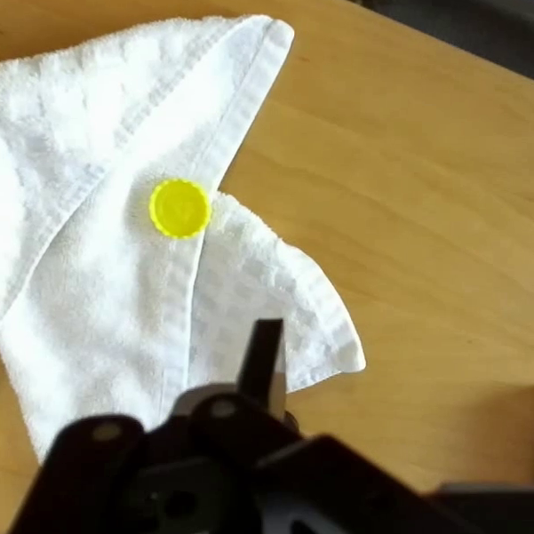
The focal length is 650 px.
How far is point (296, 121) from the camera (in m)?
0.349
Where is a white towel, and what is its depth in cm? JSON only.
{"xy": [113, 306], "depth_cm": 34.9}
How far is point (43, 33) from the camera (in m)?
0.332
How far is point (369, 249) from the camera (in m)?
0.368
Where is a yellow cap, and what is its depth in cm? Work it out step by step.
Position in the image: (180, 204)
Opposite edges: (148, 208), (210, 208)
Span in pixels = 210 - 148 = 62 px
Actual span ~ 3.2 cm
Distance = focal length * actual span / span in pixels = 650 * 3.2 / 62 = 33.5 cm
